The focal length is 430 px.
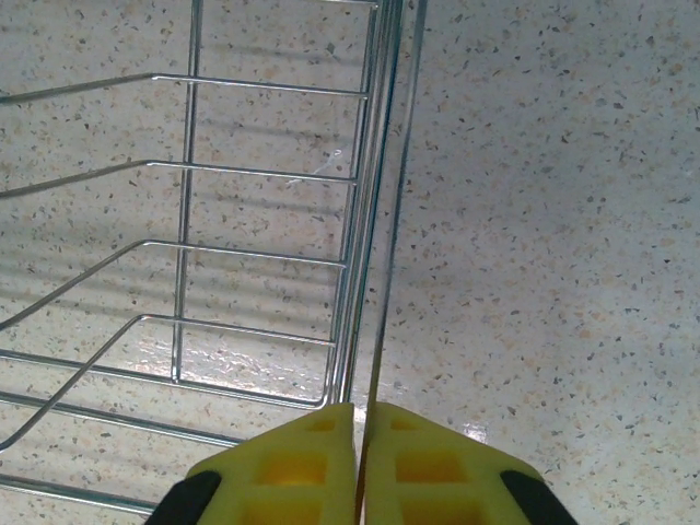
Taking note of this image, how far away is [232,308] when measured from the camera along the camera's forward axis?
0.194 metres

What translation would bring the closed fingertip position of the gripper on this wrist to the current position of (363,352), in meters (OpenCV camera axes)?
(0.004, 0.003, 0.097)

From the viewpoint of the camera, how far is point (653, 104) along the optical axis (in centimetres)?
16.0

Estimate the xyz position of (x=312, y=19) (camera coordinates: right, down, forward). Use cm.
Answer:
(-1.6, -9.9, 17.0)

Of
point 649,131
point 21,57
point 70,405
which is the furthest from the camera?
point 70,405

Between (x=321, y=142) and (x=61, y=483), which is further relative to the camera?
(x=61, y=483)

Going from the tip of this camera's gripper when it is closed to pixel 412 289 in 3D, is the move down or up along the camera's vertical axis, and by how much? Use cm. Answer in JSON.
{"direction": "up", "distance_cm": 2.5}

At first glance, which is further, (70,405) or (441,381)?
(70,405)

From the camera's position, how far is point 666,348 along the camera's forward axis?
173 millimetres

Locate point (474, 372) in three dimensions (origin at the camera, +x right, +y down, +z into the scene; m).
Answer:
(0.053, 0.046, 0.185)

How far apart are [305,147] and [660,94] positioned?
0.451ft

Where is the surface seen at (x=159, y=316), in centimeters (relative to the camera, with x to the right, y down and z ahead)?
(-8.9, 2.3, 19.7)

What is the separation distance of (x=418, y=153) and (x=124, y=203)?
0.132m

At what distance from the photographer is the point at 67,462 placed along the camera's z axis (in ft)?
0.714

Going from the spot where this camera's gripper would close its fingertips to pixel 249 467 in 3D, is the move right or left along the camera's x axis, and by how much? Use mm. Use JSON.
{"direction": "left", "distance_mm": 17}

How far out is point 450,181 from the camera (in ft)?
0.570

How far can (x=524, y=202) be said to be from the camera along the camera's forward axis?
0.563 ft

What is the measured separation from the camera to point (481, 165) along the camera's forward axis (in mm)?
171

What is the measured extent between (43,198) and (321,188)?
132 mm

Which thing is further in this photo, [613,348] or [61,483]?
[61,483]

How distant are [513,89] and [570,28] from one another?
0.029m

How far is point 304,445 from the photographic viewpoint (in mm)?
72

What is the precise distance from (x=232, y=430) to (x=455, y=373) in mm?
108

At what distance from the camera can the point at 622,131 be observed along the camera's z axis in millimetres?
163

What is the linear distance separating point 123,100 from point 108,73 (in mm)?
12

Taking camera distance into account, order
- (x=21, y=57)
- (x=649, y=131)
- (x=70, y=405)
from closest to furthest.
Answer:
(x=649, y=131) < (x=21, y=57) < (x=70, y=405)

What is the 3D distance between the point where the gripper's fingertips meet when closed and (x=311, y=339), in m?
0.099
